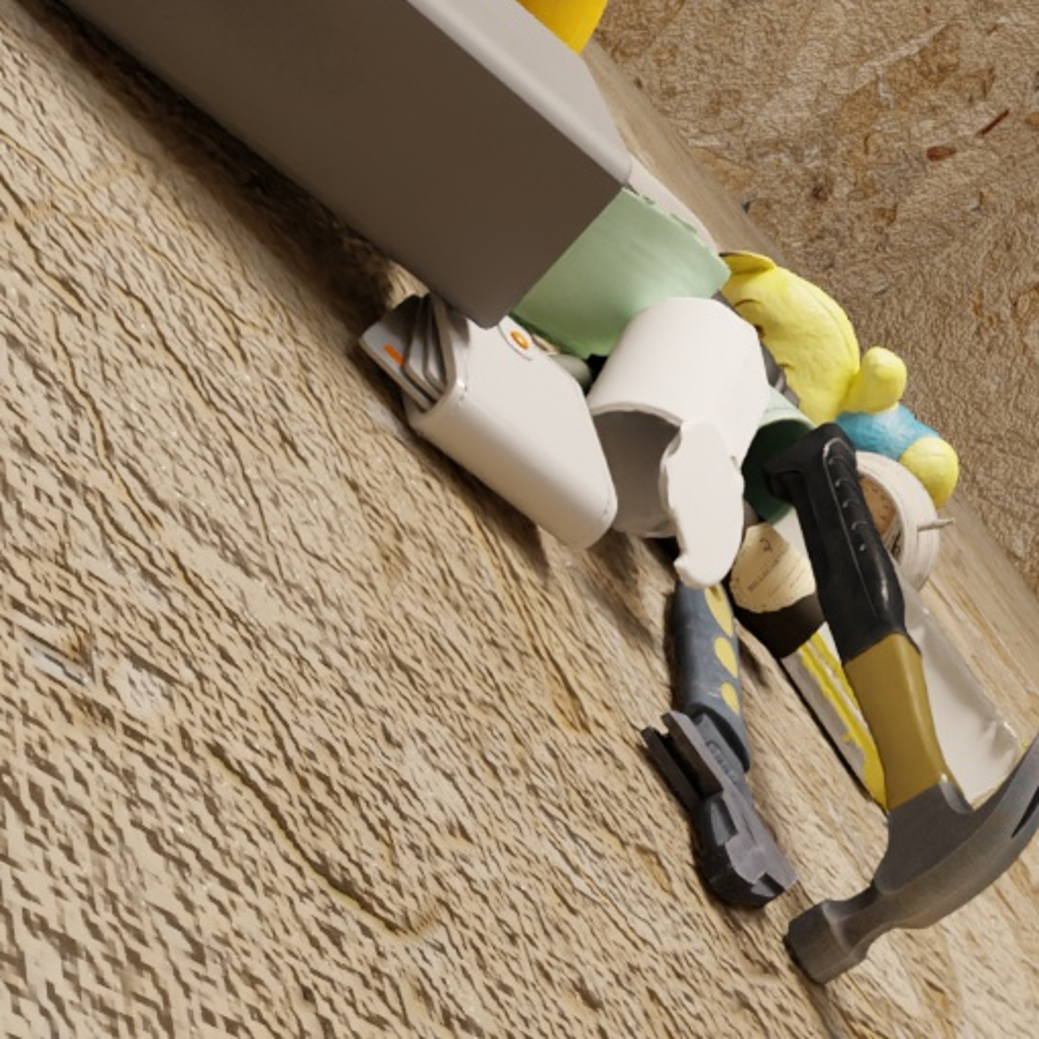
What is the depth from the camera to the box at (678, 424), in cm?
82.9
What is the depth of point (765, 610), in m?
0.89
